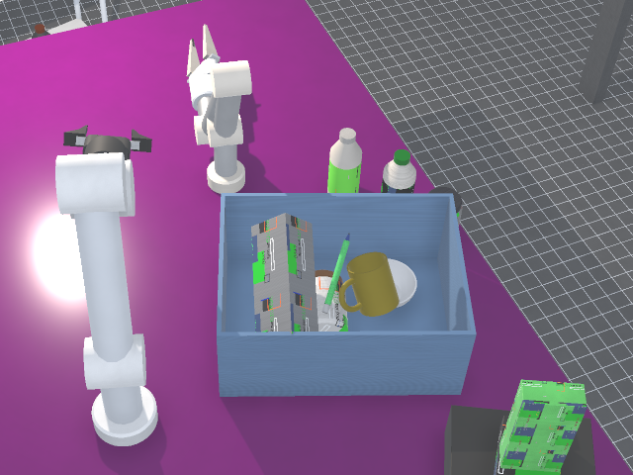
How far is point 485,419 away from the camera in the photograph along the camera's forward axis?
1.640m

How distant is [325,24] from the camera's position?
347.2 cm

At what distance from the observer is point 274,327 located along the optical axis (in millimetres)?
1651

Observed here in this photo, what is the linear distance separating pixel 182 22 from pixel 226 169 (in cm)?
53.5

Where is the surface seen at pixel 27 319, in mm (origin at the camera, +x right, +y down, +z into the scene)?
(-499, 141, 1832)

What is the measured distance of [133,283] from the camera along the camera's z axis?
6.210 ft

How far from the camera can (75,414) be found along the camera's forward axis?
5.617 ft

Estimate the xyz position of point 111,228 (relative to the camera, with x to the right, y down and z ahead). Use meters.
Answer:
(-0.274, -0.013, 1.418)

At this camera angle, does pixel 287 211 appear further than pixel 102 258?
Yes

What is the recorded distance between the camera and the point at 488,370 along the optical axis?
5.906ft

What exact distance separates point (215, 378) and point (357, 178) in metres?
0.487

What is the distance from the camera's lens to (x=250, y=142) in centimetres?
214.4

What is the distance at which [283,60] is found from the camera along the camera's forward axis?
2315 mm

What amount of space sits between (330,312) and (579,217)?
1390 millimetres

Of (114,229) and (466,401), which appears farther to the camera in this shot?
(466,401)

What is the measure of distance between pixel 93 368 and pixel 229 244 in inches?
17.20

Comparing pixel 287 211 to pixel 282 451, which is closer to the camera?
pixel 282 451
